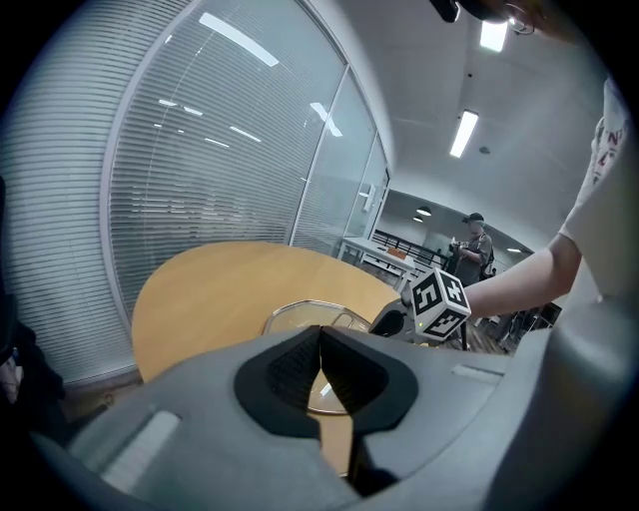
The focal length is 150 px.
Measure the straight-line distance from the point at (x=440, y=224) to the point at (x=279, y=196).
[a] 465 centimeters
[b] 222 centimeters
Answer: [a] 465 centimeters
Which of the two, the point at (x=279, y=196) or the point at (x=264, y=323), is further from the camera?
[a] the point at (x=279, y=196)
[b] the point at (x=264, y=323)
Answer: [a] the point at (x=279, y=196)
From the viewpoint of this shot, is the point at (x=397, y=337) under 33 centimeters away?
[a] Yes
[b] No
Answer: [a] Yes
